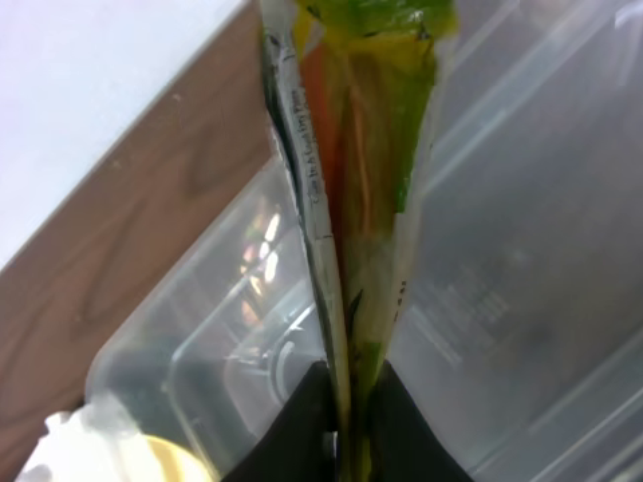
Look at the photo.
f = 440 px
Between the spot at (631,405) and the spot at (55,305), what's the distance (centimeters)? approximately 37.2 cm
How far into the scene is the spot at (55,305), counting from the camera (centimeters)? approximately 34.1 cm
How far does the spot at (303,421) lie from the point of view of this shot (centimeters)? approximately 6.7 cm
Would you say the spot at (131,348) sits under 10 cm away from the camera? no
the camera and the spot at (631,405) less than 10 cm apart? no
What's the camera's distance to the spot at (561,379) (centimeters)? approximately 18.5 cm
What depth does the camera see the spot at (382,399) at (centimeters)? approximately 7.4 cm
